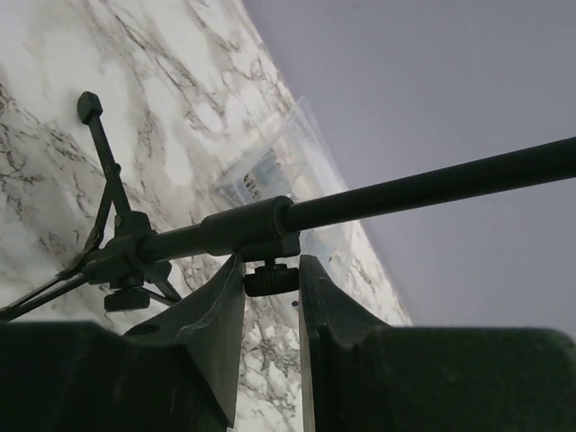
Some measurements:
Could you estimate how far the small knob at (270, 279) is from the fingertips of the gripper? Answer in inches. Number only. 0.7
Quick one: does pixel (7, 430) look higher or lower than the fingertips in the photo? lower
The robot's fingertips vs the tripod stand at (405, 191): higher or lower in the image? lower
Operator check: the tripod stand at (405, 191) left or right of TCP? right
